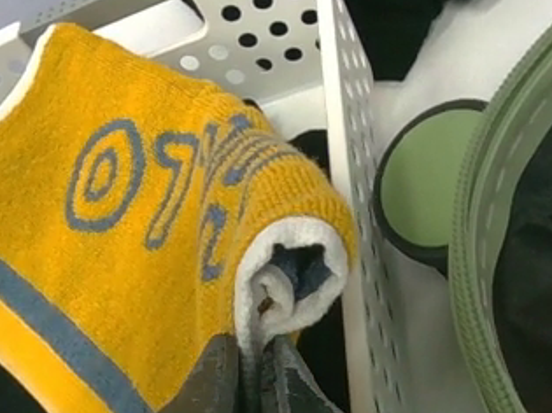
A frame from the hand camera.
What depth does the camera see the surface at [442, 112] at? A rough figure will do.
about 0.25 metres
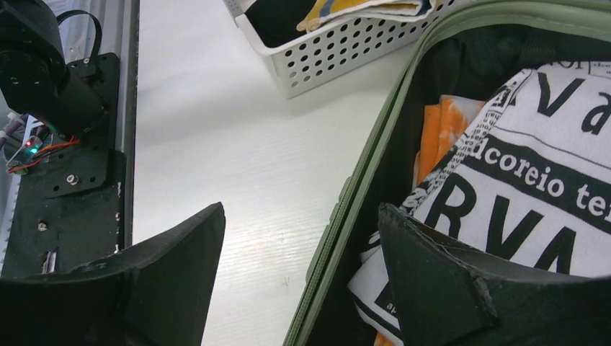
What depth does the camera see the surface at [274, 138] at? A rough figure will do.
about 0.34 metres
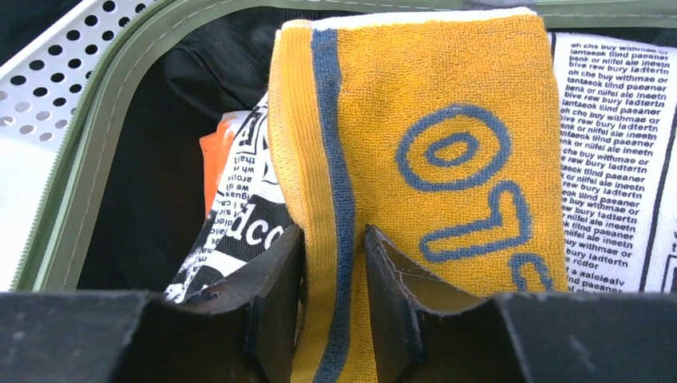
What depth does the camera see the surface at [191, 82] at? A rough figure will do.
about 0.20 metres
